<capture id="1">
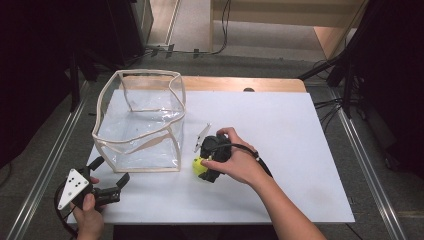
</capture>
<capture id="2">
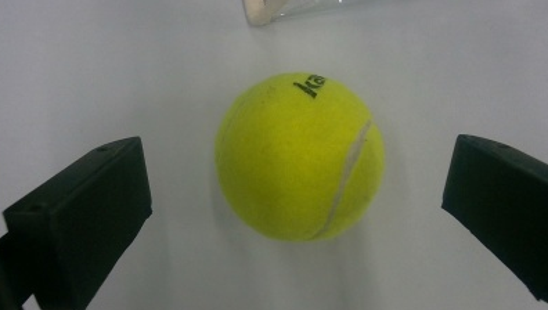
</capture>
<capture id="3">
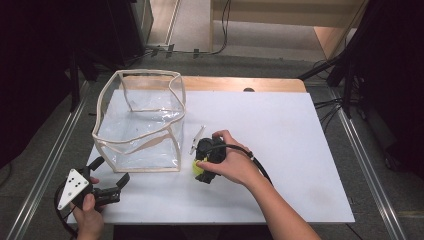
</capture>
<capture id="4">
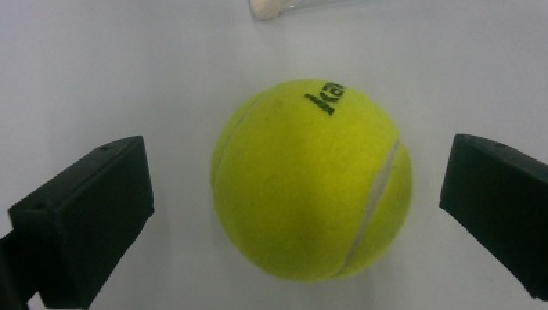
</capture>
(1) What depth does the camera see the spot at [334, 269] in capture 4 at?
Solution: 8.3 cm.
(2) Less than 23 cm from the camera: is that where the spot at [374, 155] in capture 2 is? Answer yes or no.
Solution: Yes.
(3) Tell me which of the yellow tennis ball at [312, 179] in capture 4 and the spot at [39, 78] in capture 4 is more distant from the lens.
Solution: The spot at [39, 78] in capture 4.
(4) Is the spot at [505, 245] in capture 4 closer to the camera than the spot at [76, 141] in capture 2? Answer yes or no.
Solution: Yes.
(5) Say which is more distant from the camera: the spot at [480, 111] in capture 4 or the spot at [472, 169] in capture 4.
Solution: The spot at [480, 111] in capture 4.
